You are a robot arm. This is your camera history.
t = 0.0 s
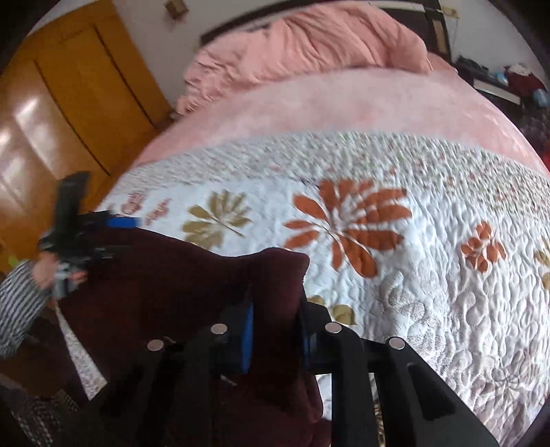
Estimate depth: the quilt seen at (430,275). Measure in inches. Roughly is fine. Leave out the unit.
7
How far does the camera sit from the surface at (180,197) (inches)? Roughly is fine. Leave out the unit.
17
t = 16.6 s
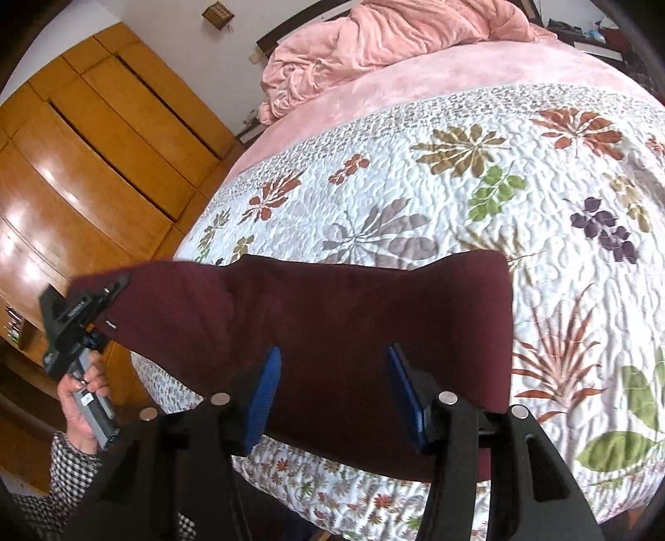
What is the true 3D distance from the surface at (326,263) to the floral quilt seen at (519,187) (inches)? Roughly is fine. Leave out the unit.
10
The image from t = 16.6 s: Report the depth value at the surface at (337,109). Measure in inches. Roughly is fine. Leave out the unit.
27
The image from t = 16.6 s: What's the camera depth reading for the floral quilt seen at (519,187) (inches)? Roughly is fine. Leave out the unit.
8
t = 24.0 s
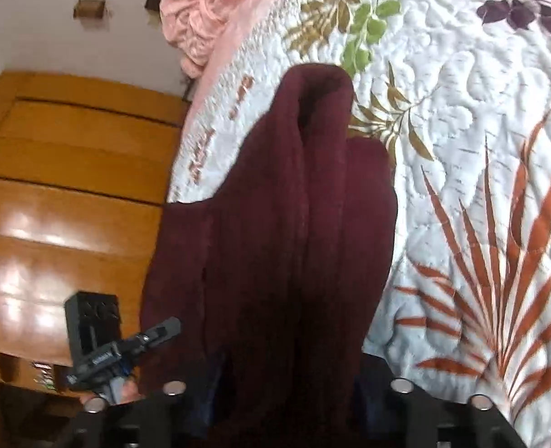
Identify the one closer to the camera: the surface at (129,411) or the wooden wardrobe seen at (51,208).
surface at (129,411)
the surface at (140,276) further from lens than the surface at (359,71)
Yes
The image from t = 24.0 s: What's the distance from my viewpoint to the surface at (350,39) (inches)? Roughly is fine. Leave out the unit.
7
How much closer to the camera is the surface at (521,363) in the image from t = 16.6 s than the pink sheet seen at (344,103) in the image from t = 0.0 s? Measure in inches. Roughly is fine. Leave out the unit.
13
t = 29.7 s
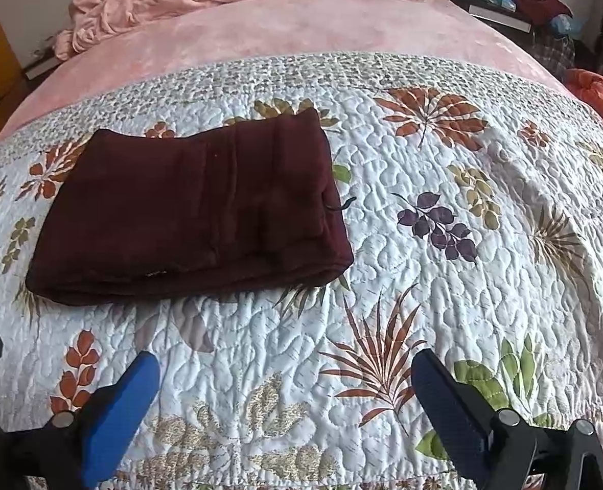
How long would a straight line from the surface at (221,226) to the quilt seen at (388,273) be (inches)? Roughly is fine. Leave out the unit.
6
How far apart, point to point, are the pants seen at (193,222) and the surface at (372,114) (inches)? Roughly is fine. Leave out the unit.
11
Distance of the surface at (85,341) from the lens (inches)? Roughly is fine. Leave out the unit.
9
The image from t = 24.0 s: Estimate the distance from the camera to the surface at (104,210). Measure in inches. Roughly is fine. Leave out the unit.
67
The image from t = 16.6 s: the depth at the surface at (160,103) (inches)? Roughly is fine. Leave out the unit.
55
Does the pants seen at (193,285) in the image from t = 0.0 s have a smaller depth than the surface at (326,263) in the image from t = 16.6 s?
Yes
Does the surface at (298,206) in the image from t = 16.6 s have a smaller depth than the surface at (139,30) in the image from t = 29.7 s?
Yes
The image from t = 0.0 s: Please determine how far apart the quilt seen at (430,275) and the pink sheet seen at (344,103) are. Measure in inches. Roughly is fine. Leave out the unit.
20
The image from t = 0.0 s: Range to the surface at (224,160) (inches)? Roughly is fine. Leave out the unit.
18
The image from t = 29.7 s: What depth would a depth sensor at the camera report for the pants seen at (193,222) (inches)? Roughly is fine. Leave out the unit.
9
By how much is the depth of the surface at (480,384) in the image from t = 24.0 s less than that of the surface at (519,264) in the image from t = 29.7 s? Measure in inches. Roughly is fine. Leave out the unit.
8
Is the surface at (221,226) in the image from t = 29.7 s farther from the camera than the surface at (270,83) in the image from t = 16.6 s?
No
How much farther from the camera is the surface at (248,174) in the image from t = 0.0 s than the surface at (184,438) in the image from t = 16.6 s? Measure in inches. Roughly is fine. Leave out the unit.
13
